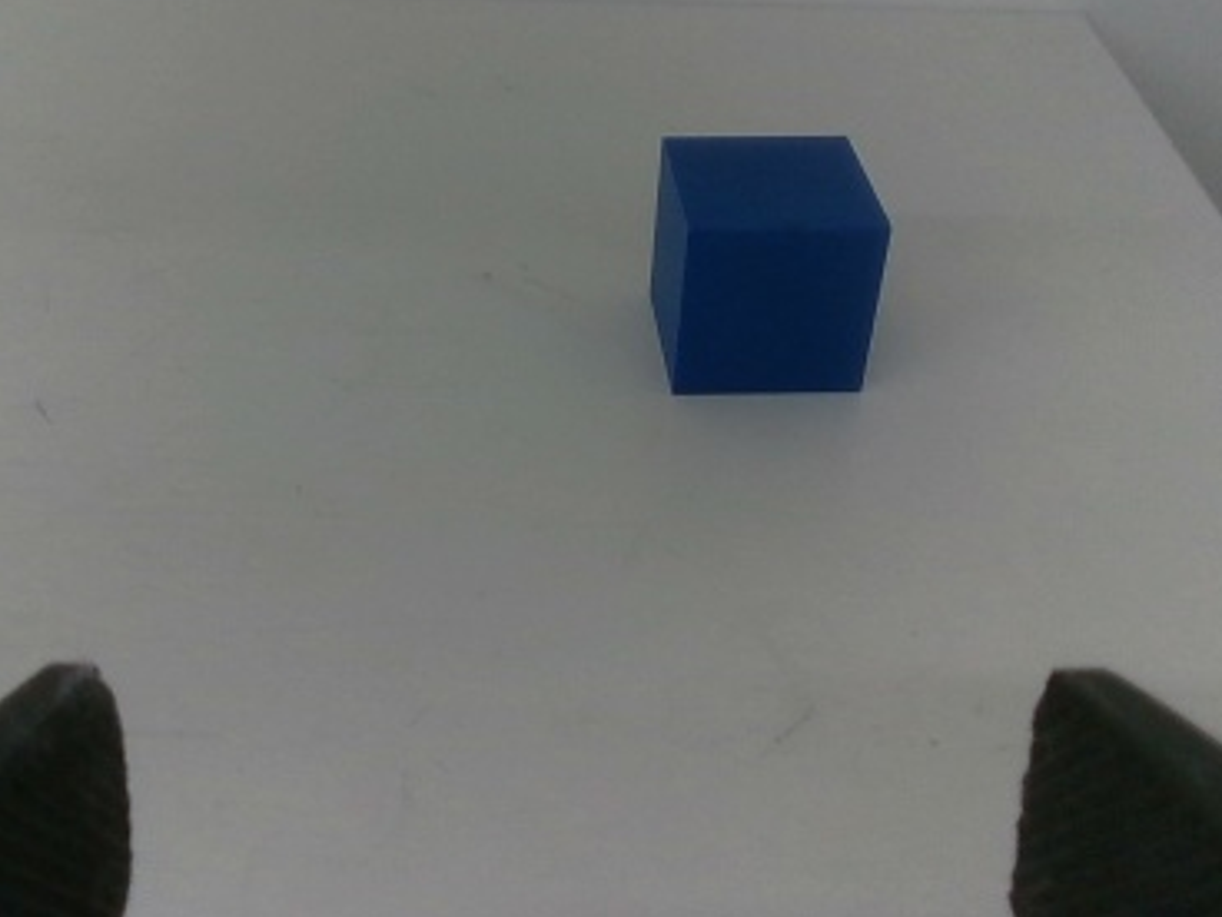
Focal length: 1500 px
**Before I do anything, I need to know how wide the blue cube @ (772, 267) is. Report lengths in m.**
~0.062 meters

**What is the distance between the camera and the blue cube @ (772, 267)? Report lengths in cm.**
~37.7 centimeters

